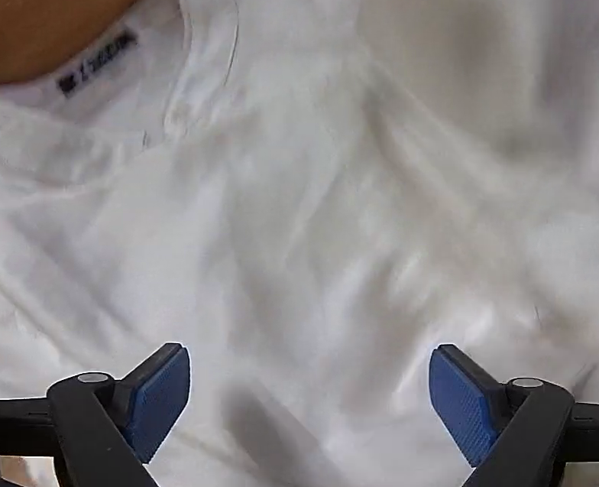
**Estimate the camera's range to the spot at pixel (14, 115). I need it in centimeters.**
Roughly 25.4 centimeters from the viewpoint.

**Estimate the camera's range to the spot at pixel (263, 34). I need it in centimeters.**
Roughly 28.7 centimeters from the viewpoint.

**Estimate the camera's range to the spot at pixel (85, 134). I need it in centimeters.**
Roughly 26.0 centimeters from the viewpoint.

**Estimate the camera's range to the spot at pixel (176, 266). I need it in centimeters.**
Roughly 21.7 centimeters from the viewpoint.

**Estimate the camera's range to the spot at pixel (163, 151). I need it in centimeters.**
Roughly 24.9 centimeters from the viewpoint.

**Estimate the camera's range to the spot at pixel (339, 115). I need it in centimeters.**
Roughly 24.9 centimeters from the viewpoint.

